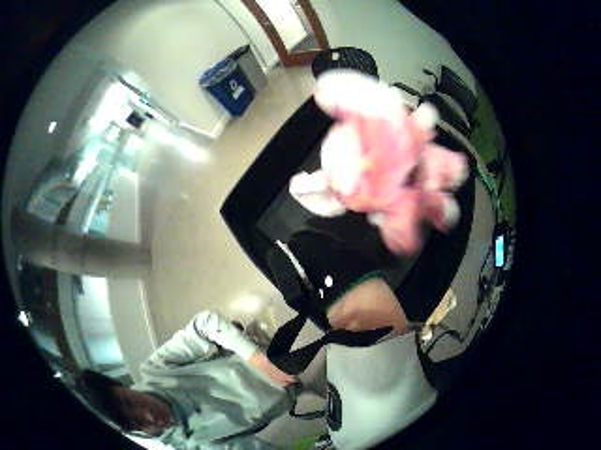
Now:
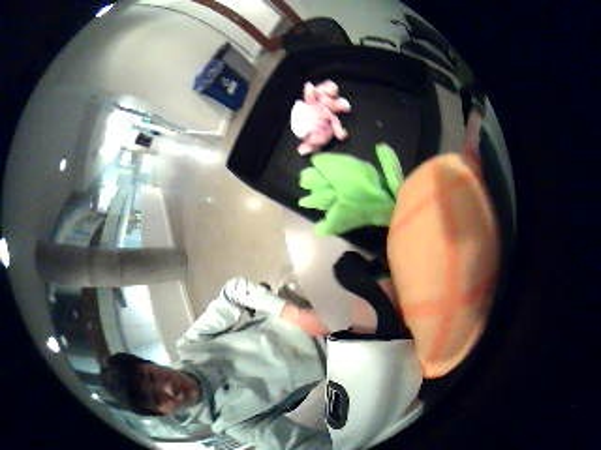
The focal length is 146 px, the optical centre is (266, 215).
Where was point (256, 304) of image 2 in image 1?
[226, 343]
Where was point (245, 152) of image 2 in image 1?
[246, 195]
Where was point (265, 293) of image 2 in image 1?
[237, 336]
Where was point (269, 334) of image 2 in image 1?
[238, 368]
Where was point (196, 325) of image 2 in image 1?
[161, 350]
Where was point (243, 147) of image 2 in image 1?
[246, 189]
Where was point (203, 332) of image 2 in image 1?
[170, 360]
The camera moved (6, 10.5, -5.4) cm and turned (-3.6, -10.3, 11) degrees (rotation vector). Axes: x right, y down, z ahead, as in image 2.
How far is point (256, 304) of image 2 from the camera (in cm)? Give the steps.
Match in image 1: (226, 343)
Lens distortion: too large to triangulate
Depth ≈ 46.7 cm
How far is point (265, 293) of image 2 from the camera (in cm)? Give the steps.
Match in image 1: (237, 336)
Lens distortion: too large to triangulate
Depth ≈ 48.5 cm
